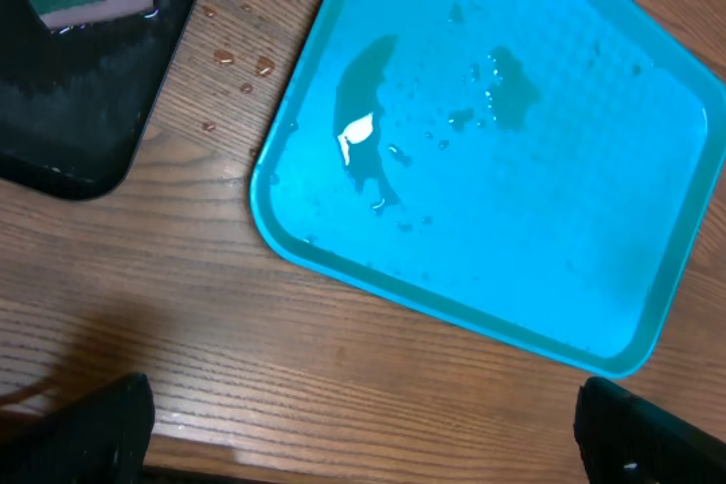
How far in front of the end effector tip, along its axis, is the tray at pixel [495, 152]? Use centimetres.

26.9

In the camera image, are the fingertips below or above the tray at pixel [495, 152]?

below

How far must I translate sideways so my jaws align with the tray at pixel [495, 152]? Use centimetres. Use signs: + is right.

+10.3

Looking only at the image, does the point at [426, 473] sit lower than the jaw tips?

yes

